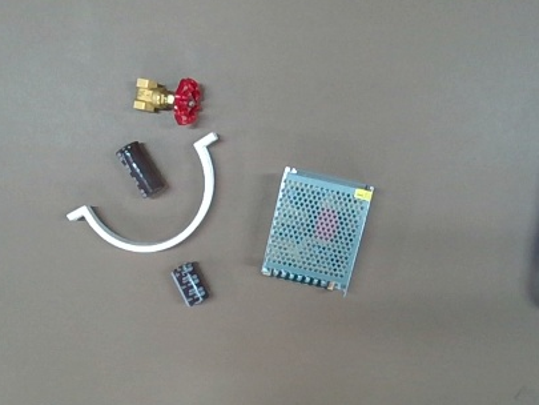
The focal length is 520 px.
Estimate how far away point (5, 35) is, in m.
0.595
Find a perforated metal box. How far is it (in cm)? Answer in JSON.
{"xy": [320, 209], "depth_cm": 57.4}
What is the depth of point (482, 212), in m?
0.605
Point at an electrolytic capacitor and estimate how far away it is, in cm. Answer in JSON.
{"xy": [133, 156], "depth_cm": 58.7}
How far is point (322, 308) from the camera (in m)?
0.631
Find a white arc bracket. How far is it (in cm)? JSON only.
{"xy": [84, 213], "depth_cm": 60.2}
